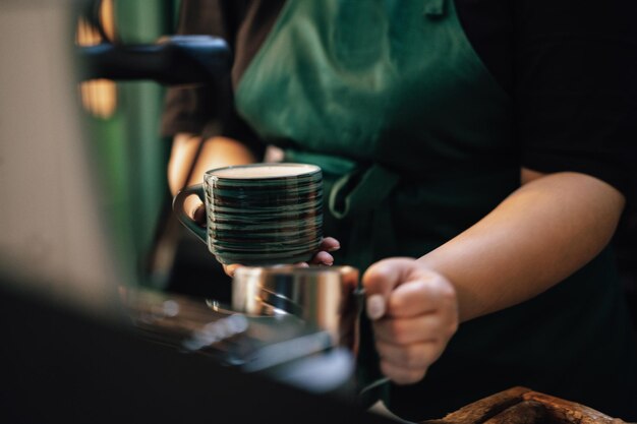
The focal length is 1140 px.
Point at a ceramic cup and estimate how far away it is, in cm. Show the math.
Location: (258, 213)
Endpoints: (176, 213), (322, 213)
Apparent size = 322 - 176 = 146 px
Physical size ~ 10.2 cm
Distance from the camera = focal length * physical size / apparent size = 1140 * 10.2 / 146 = 79.6 cm
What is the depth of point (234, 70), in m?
1.097
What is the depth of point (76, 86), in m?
1.014
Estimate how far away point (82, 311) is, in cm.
82.6
